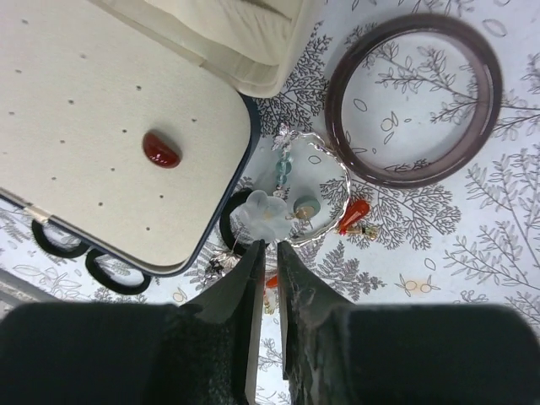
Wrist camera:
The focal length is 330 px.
If the robot turned its wrist camera as little as possible so that the open case seen at (94, 109) ended up dead centre, would it turn left or right? Answer in JSON. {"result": "left"}
Does hugging the right side of the frame give more or less clearance from the red drop earring seen at (354, 217) than hugging the left side? Answer in JSON. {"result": "less"}
